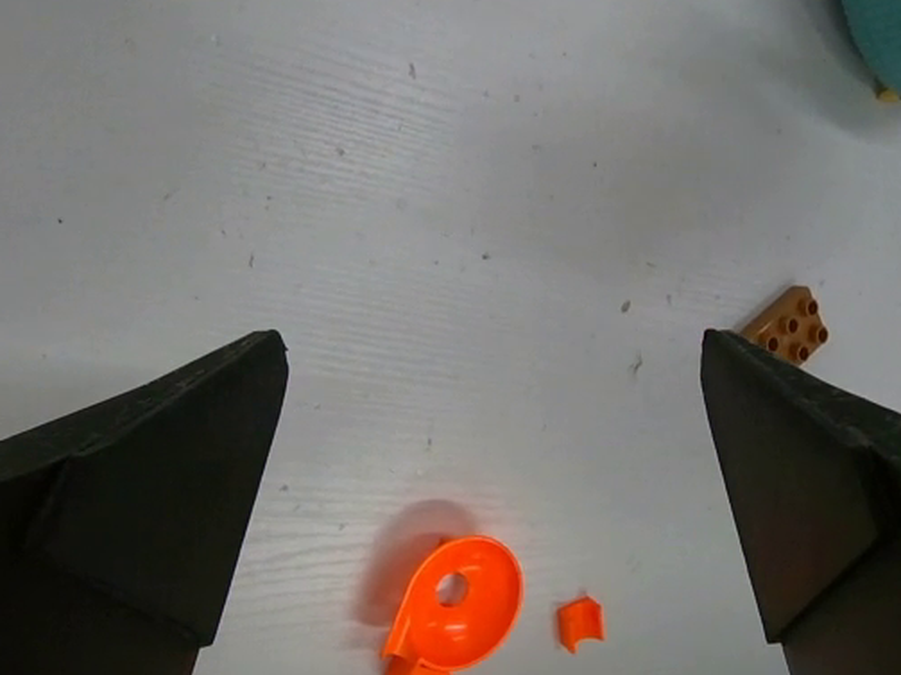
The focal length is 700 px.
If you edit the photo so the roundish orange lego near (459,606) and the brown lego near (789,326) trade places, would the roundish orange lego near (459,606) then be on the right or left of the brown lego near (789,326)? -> Right
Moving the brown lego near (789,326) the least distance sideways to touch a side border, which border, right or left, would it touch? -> Right
